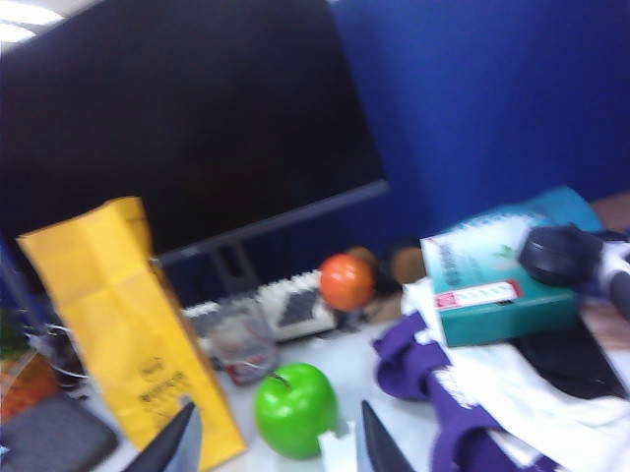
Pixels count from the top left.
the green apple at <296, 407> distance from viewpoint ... 40.1 centimeters
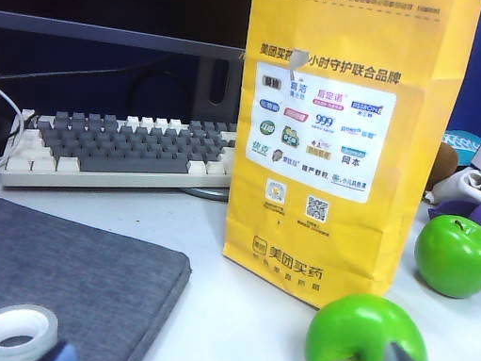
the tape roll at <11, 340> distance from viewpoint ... 26.3 centimeters
